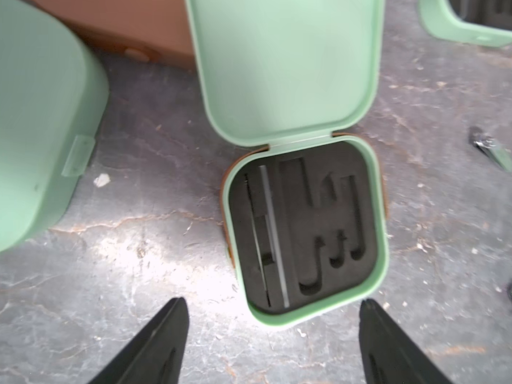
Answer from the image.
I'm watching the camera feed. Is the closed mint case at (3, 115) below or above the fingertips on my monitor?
above
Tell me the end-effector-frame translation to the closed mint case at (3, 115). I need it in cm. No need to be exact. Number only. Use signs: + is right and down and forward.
(-11, -6, 4)
